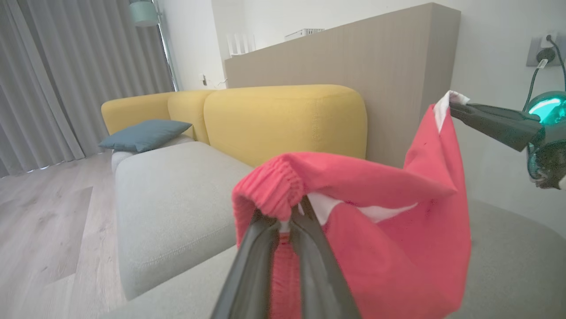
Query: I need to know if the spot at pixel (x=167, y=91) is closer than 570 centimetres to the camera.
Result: yes
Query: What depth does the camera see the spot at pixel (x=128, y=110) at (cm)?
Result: 233.8 centimetres
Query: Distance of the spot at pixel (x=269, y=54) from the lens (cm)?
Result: 125.8 centimetres
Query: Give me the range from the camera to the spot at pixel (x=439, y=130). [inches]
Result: 7.1 inches
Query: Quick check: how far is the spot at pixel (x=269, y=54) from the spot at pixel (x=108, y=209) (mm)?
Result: 1504 millimetres
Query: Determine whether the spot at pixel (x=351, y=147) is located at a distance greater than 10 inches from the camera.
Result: yes
